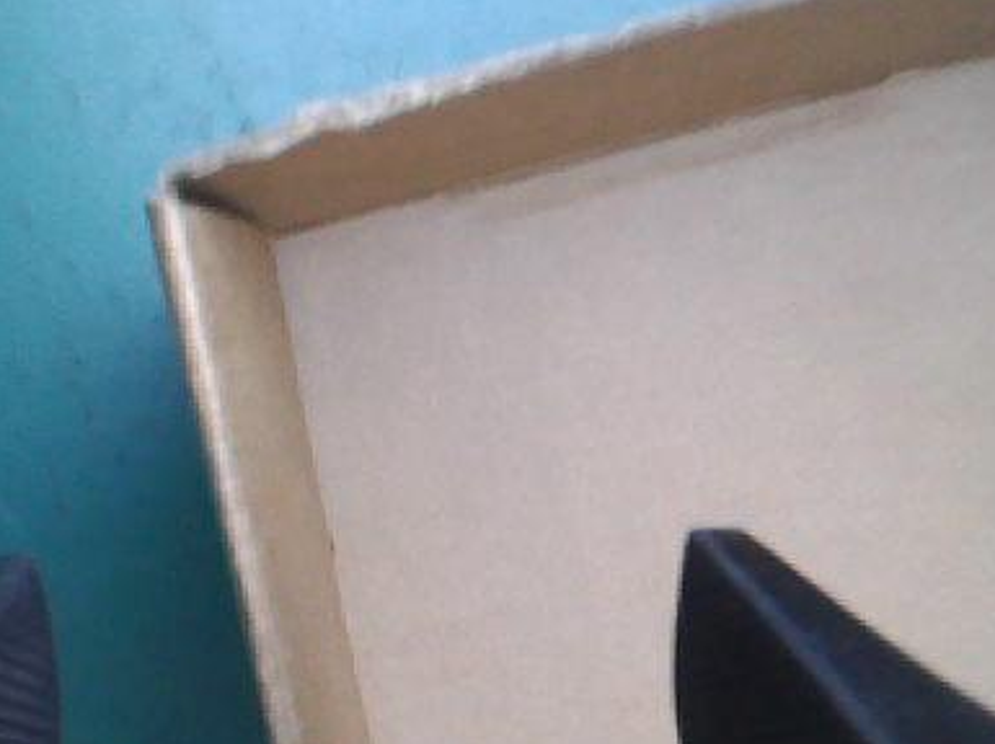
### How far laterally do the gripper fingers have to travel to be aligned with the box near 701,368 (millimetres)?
right 73 millimetres

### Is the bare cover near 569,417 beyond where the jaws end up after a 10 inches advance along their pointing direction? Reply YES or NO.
NO

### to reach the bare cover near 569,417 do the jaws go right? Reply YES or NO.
YES

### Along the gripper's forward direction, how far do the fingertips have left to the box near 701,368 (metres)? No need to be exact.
0.14 metres

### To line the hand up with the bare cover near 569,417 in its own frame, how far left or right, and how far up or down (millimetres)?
right 45 millimetres, down 45 millimetres

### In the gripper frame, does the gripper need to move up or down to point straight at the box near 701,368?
down

